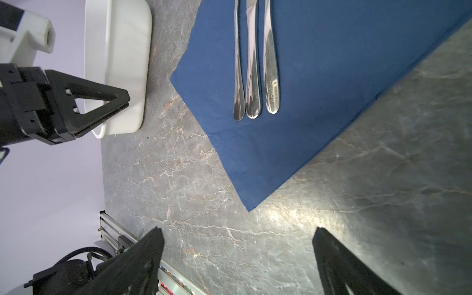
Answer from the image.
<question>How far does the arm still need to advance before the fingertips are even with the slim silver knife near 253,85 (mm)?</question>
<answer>101 millimetres.</answer>
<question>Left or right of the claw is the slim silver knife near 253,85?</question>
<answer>I'd say right.</answer>
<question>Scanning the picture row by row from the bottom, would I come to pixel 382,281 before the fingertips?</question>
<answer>Yes.</answer>
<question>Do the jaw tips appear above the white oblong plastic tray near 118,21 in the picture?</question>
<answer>No.</answer>
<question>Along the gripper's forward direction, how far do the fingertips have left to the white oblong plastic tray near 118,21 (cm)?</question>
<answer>Looks like 23.2 centimetres.</answer>
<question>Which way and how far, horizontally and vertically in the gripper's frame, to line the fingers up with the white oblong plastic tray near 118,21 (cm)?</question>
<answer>Shift 17.3 centimetres to the left and 12.6 centimetres up.</answer>
